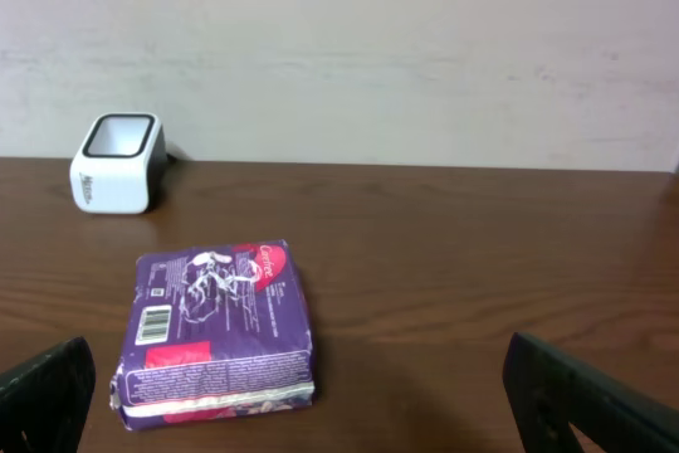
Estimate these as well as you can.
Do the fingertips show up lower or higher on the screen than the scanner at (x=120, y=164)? lower
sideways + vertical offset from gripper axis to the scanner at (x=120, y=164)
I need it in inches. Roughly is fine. 8 left, 2 down
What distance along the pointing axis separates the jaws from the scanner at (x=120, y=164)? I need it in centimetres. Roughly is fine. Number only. 36
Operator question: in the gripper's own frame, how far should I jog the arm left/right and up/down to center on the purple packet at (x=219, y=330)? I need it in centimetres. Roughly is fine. 4 left, 8 down
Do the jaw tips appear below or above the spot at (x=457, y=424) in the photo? above
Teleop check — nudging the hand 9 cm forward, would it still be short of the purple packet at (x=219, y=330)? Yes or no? yes
